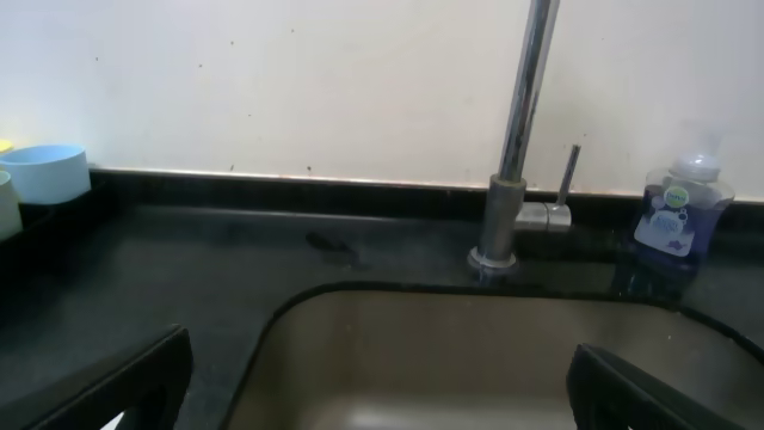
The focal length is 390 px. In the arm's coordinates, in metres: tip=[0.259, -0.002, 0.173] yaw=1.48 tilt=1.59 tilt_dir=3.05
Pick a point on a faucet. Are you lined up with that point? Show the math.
Faucet: pixel (510, 215)
Going straight down, the gripper lands: below the picture
Gap right in the picture: about 0.128 m
Gap up in the picture: about 0.291 m
Picture right, in the arm's axes = (cos(yaw), sin(yaw)) = (cos(1.48), sin(1.48)) = (0.091, 0.996)
Picture up, in the arm's axes = (-sin(yaw), cos(yaw)) = (-0.996, 0.091)
Move = gap right * picture right + gap up * picture up = 0.128 * (0.091, 0.996) + 0.291 * (-0.996, 0.091) = (-0.278, 0.154) m
Target = tip + move = (0.259, -0.002) + (-0.278, 0.154) = (-0.019, 0.152) m
Distance to move = sqrt((-0.278)^2 + 0.154^2) = 0.318 m
Lined up (within 0.02 m)? 0.318 >= 0.02, so no
